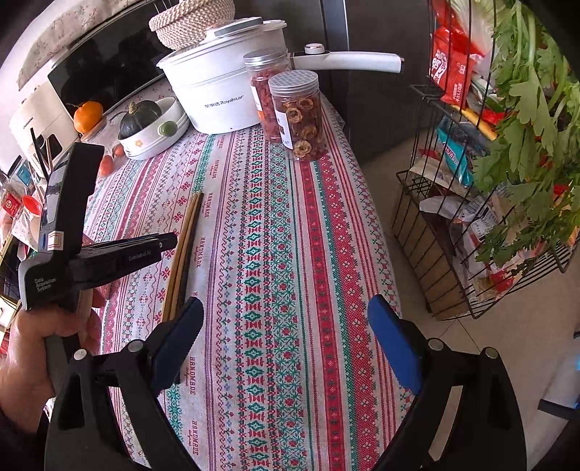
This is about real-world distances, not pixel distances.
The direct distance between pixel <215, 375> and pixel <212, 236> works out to 0.159 meters.
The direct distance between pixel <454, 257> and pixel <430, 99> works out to 0.239 meters.
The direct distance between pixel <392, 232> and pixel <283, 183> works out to 0.385 meters.
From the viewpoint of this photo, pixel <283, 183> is 0.283 meters away.
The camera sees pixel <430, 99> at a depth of 0.201 meters.
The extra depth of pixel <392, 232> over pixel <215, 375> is 0.363 meters.
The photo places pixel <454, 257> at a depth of 0.282 meters.
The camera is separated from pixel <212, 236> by 0.261 meters.
